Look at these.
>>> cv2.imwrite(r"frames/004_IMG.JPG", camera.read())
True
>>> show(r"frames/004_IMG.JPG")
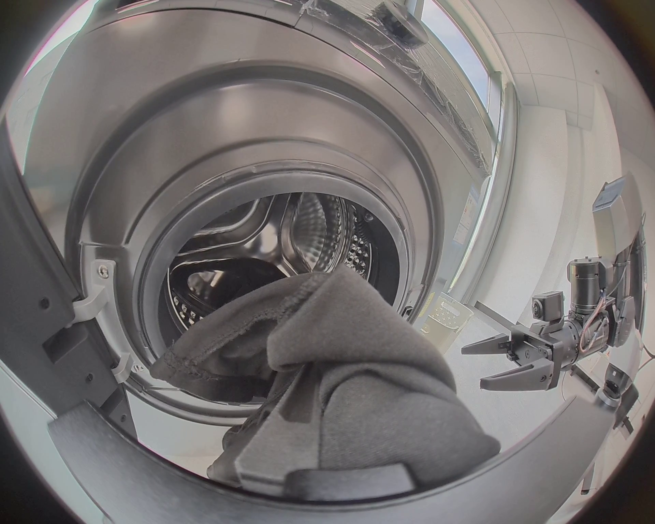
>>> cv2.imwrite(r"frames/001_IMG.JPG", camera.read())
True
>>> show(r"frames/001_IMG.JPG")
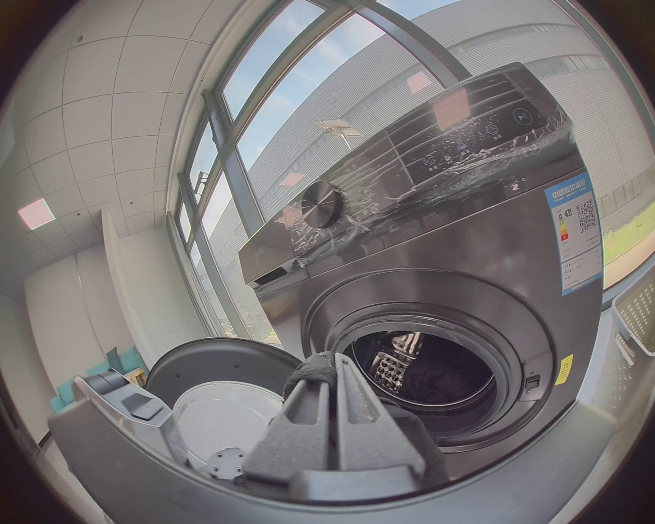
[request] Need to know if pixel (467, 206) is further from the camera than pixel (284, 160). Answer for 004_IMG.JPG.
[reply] yes
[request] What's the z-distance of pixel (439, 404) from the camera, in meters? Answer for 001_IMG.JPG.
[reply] roughly 0.289 m
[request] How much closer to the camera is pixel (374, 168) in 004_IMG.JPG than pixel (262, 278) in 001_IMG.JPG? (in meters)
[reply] 0.205 m
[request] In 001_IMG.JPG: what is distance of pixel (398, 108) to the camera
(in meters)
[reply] roughly 0.603 m
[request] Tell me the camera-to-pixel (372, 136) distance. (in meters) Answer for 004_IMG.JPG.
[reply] roughly 0.130 m
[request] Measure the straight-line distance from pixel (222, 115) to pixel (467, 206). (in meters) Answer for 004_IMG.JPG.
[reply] roughly 0.341 m
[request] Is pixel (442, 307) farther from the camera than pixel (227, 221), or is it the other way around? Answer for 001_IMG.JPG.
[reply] pixel (227, 221)
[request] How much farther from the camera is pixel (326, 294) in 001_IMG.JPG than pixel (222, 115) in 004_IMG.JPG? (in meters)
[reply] 0.189 m
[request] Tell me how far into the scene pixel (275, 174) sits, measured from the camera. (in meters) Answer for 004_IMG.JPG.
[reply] roughly 0.111 m
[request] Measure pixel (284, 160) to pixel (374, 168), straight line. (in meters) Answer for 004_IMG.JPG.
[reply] roughly 0.082 m
